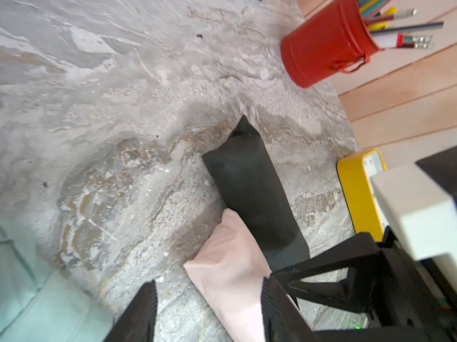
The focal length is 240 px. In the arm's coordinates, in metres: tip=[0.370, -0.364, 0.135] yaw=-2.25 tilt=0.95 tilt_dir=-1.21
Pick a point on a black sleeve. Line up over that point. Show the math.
Black sleeve: at (249, 188)
Going straight down, the gripper lands at: (124, 263)
Gap right in the image ≈ 0.102 m
Gap up in the image ≈ 0.060 m
Image right, in the arm's axes = (cos(yaw), sin(yaw)) = (cos(-2.25), sin(-2.25)) = (-0.628, -0.778)
Image up, in the arm's axes = (-sin(yaw), cos(yaw)) = (0.778, -0.628)
Move = gap right × image right + gap up × image up = 0.102 × (-0.628, -0.778) + 0.060 × (0.778, -0.628) = (-0.017, -0.117) m
Goal = tip + move = (0.370, -0.364) + (-0.017, -0.117) = (0.353, -0.481) m
Length of the move = √((-0.017)² + (-0.117)²) = 0.118 m
Already lined up (within 0.02 m)? 0.118 ≥ 0.02, so no
